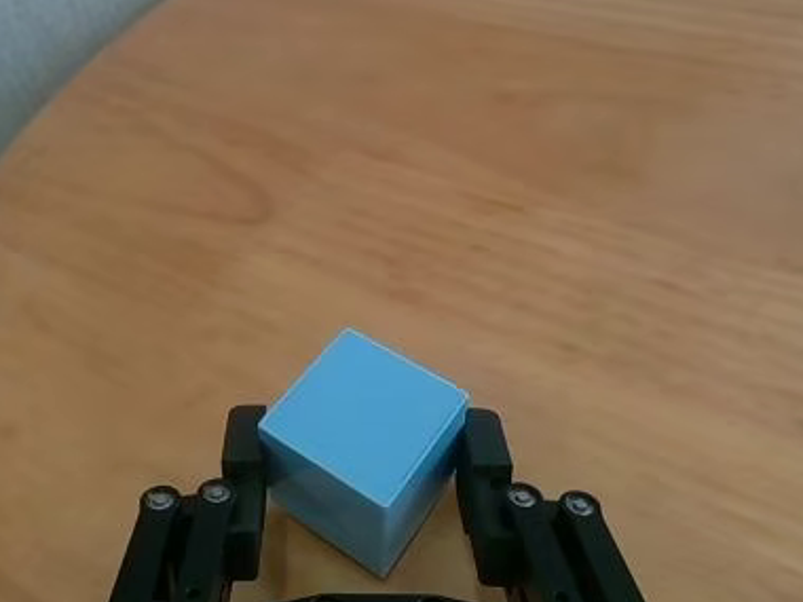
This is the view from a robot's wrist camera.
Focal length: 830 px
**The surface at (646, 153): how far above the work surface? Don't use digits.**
zero centimetres

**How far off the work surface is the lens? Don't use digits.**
eighteen centimetres

